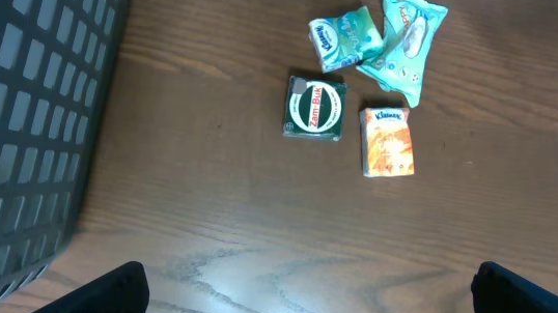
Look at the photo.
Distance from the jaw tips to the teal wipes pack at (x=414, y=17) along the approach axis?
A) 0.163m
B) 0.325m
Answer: B)
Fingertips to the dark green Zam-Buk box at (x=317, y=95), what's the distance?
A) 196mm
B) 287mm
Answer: B)
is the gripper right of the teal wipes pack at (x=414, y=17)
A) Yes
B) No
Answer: B)
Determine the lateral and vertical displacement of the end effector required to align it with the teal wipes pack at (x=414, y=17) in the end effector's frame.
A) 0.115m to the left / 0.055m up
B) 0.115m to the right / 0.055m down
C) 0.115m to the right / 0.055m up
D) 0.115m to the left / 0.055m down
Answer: C)
